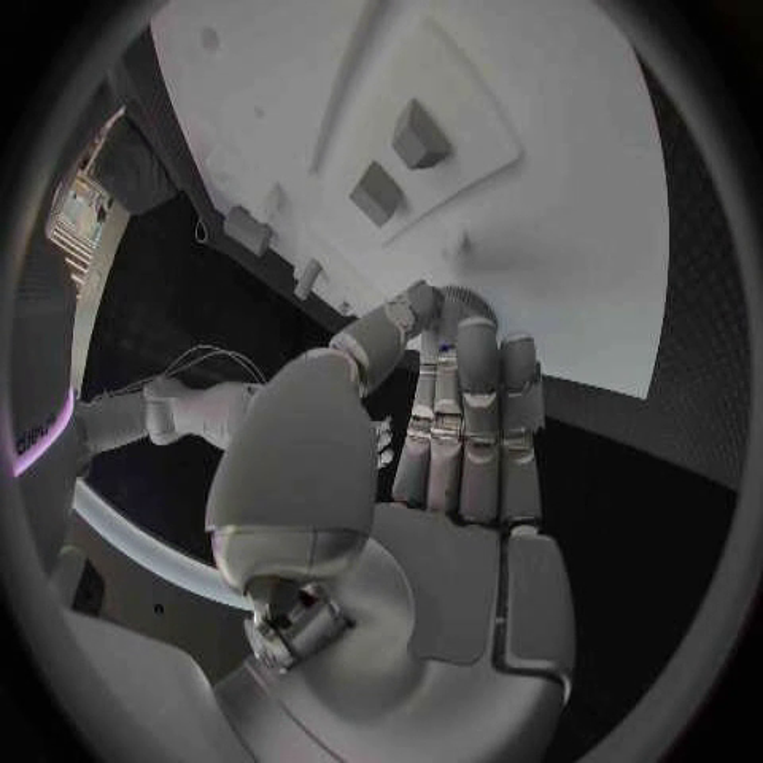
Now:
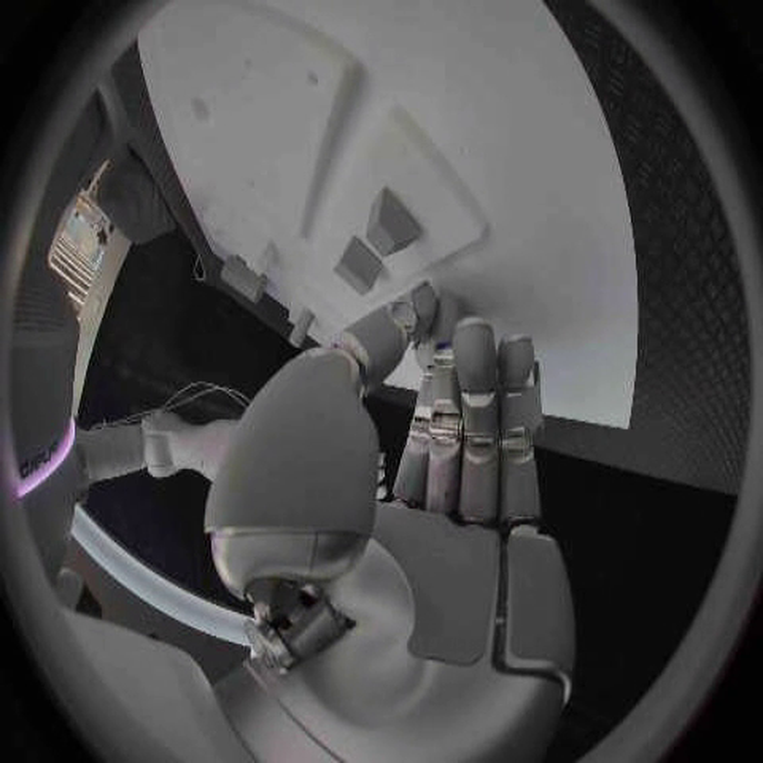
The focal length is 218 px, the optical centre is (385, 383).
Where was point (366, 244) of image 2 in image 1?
[386, 168]
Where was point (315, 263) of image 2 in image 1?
[325, 202]
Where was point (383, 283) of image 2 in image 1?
[403, 215]
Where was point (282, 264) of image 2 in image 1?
[288, 209]
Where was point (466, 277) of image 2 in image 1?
[494, 212]
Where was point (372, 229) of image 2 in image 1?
[400, 136]
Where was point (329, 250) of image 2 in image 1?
[342, 184]
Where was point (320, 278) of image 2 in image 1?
[329, 221]
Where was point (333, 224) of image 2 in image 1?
[348, 152]
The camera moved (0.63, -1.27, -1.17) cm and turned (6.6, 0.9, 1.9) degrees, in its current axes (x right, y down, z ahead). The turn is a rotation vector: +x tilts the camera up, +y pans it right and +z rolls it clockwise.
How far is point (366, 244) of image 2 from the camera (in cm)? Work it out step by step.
Same point in image 1: (386, 168)
Lens distortion: too large to triangulate
Estimated depth ~ 10.9 cm
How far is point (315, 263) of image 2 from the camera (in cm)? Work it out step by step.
Same point in image 1: (325, 202)
Lens distortion: too large to triangulate
Estimated depth ~ 16.6 cm
